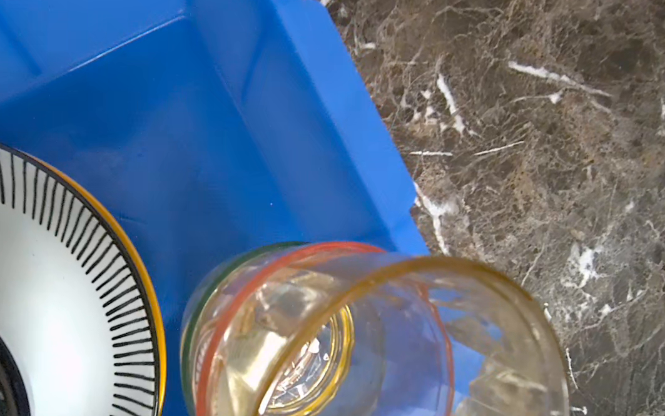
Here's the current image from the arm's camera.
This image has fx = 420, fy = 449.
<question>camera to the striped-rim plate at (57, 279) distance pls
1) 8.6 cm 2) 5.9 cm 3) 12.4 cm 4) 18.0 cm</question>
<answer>4</answer>
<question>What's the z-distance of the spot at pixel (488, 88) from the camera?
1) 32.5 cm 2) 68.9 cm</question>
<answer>1</answer>
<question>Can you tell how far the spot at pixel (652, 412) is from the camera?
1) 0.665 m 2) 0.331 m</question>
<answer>2</answer>
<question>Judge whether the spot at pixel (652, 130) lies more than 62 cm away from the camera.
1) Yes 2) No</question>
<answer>2</answer>
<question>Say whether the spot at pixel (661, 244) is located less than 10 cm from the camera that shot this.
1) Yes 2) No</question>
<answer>2</answer>
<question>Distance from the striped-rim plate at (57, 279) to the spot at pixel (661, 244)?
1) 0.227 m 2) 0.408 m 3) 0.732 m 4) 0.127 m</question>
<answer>2</answer>
